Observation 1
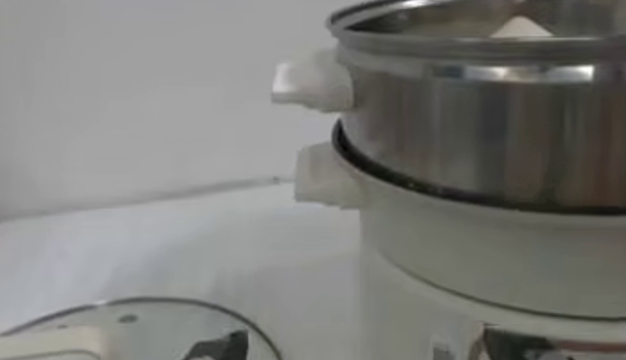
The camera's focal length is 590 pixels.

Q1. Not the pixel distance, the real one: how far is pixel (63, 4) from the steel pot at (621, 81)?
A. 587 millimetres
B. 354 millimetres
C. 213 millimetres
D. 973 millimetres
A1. A.

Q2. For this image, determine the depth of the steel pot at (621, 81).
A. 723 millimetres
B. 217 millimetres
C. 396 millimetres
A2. B.

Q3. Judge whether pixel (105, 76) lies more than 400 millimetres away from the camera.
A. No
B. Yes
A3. B.

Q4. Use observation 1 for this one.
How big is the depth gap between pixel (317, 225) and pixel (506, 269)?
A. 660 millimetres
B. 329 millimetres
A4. B.

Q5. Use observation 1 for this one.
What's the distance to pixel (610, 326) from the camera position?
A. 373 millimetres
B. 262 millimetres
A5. B.

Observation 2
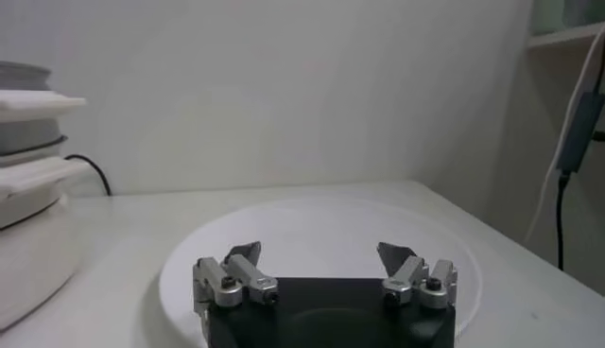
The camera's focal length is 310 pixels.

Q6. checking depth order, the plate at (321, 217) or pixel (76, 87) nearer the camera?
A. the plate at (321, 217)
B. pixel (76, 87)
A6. A.

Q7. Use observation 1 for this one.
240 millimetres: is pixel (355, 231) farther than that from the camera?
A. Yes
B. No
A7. A.

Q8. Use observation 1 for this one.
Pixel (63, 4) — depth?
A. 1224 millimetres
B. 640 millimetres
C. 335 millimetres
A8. B.

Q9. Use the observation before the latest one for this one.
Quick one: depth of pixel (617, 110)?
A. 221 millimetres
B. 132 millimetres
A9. A.

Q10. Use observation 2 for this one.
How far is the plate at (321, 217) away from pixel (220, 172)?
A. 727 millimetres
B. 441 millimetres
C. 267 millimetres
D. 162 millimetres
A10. C.

